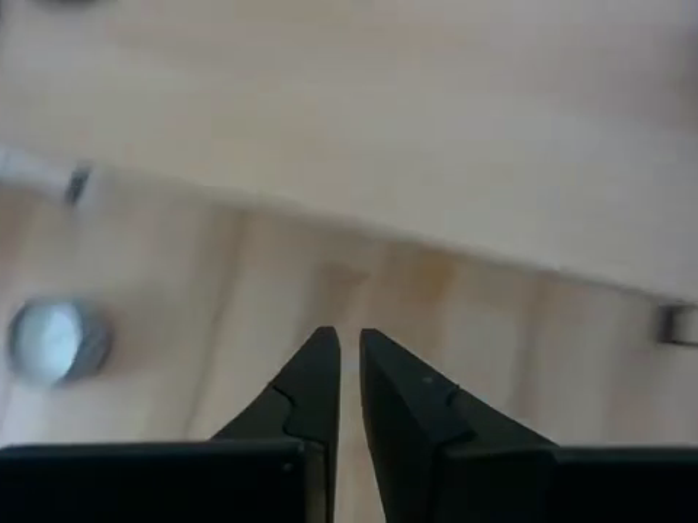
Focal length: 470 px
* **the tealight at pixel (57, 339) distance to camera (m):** 0.348
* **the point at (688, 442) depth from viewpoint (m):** 0.321
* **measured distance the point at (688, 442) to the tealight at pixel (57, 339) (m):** 0.452
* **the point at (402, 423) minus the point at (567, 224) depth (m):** -0.138
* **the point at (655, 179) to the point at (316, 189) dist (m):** 0.147
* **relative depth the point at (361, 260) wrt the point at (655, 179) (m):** 0.149
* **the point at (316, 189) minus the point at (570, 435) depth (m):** -0.102
